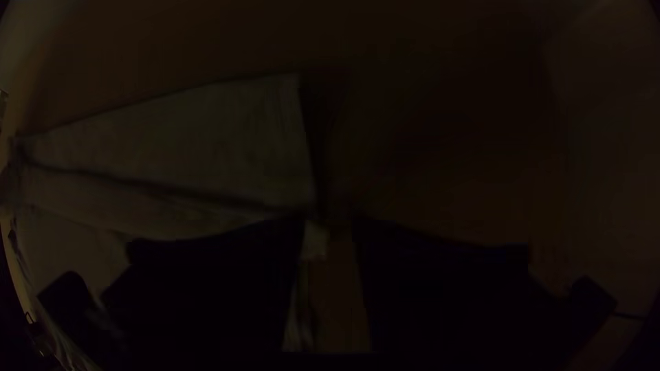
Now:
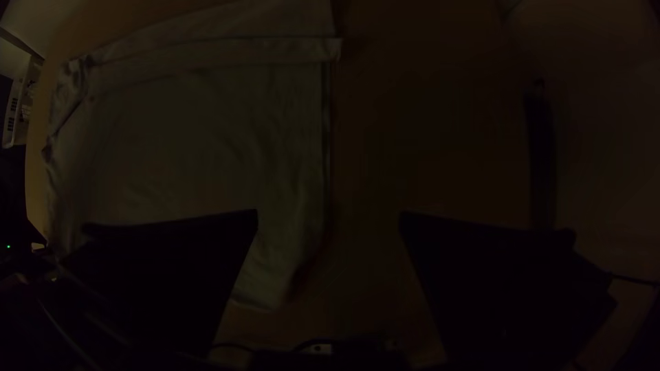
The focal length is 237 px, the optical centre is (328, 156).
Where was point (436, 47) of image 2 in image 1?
[481, 182]
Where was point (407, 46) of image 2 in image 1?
[439, 194]
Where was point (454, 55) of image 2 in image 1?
[503, 190]
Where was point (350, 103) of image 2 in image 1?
[338, 312]
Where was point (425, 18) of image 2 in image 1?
[469, 124]
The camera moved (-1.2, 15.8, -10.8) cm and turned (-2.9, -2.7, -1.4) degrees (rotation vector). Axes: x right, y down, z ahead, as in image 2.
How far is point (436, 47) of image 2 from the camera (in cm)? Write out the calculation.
In image 1: (481, 182)
Lens distortion: too large to triangulate
Depth by eye ≈ 26.1 cm
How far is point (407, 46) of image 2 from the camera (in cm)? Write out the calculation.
In image 1: (439, 194)
Lens distortion: too large to triangulate
Depth by eye ≈ 25.9 cm
